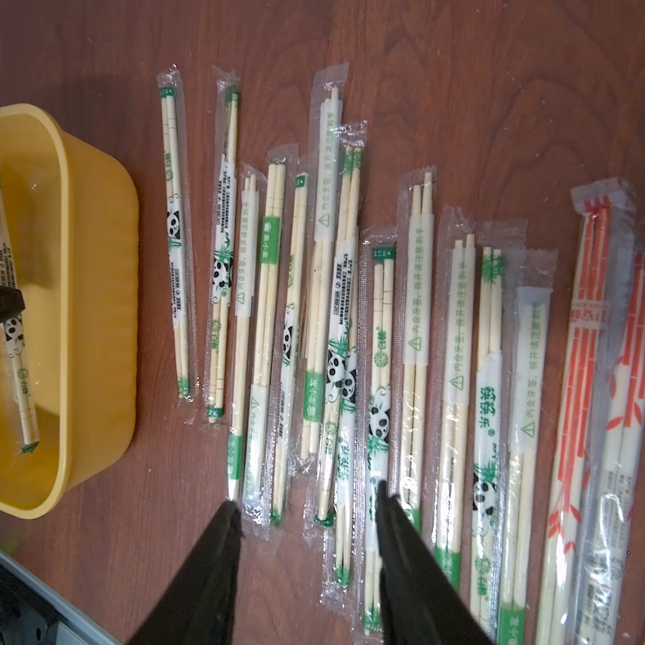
left-right and up-down from the tool axis to the shallow yellow plastic storage box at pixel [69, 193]:
Left: 14.0 cm and up: 5.6 cm.
tool tip to the shallow yellow plastic storage box along axis:
14.7 cm.
